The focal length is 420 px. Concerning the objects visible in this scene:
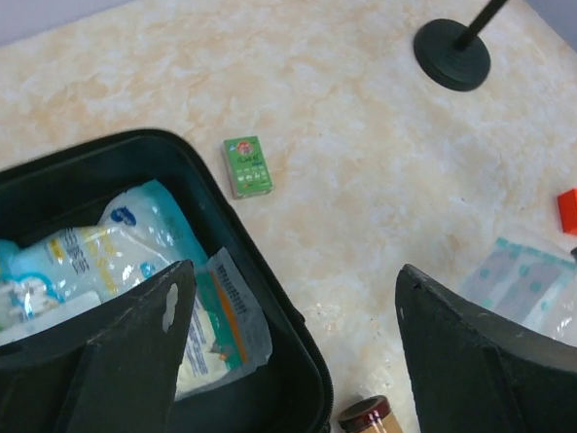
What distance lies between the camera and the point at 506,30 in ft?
2.04

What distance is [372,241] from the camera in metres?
0.43

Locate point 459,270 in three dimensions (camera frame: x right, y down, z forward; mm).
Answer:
(182, 58, 444)

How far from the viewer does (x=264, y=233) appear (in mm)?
403

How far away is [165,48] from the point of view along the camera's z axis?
1.480ft

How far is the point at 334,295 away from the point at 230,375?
0.409ft

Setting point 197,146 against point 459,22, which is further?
point 459,22

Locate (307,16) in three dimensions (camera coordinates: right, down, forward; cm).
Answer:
(2.4, -25.0, 52.4)

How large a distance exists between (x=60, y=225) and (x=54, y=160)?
7.7 centimetres

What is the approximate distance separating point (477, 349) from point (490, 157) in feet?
1.62

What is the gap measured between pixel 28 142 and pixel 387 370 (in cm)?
38.5

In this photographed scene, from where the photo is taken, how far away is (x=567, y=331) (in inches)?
17.75

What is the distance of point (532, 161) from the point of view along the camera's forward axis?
53.3 centimetres

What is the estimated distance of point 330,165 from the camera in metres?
0.45

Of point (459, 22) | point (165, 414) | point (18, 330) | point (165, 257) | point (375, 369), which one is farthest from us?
point (459, 22)

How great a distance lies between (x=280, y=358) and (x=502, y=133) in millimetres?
411

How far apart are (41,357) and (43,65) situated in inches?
16.84

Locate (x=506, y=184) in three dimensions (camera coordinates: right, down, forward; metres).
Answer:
(0.265, -0.039, 0.508)

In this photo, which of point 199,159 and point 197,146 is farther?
point 197,146

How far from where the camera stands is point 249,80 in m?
0.47

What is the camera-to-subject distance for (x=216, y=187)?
315 mm

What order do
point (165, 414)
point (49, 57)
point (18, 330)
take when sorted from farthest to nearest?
point (49, 57) → point (18, 330) → point (165, 414)

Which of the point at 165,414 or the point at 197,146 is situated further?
the point at 197,146
